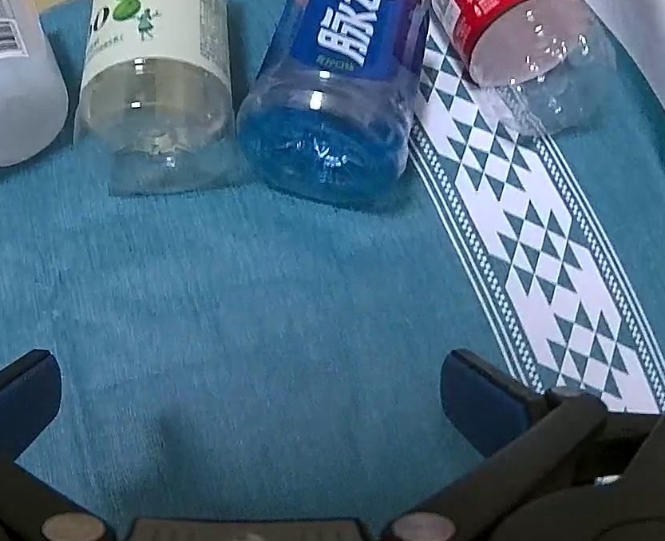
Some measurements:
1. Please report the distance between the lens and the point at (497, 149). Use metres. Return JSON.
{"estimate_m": 0.261}
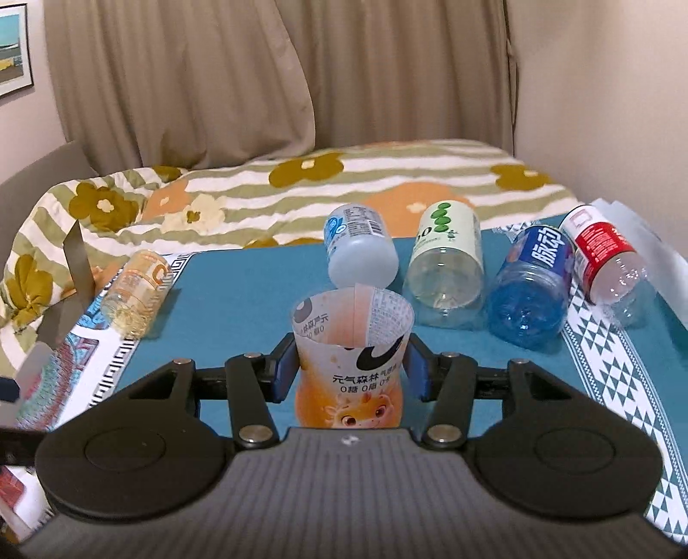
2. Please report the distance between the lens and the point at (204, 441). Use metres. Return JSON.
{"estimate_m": 0.051}
